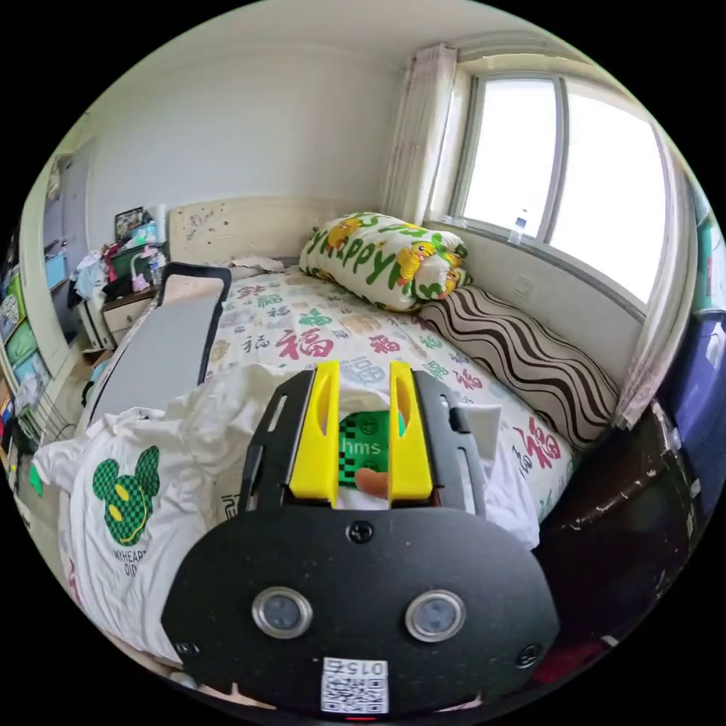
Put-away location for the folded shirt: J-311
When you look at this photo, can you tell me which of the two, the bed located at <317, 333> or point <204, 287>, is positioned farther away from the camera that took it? point <204, 287>
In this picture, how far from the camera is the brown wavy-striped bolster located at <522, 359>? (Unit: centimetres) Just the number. 66.9
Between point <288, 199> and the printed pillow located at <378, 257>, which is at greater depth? point <288, 199>
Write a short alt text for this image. Fisheye view of a black and yellow gripper above white clothes on a patterned bed.
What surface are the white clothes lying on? A bed with a patterned sheet
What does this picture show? A black gripper with yellow fingers is held over white printed clothing on a bed in a bedroom with a bright window.
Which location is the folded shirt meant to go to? The folded shirt should go to J-311.
